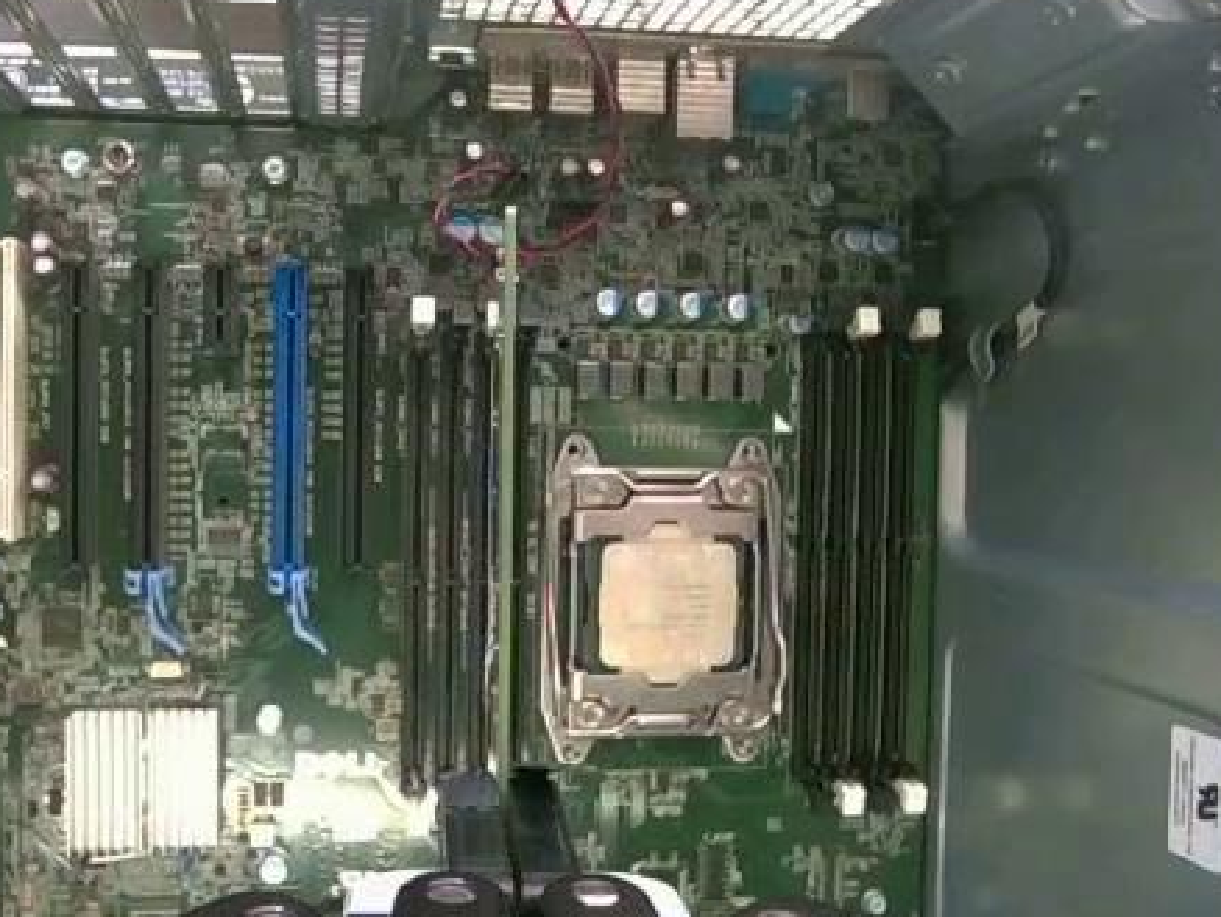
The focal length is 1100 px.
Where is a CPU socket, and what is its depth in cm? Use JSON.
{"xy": [662, 558], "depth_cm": 33.8}
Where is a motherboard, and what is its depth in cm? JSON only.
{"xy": [352, 469], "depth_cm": 33.2}
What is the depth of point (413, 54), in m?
0.310
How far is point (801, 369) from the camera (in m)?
0.347
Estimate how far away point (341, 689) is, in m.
0.334
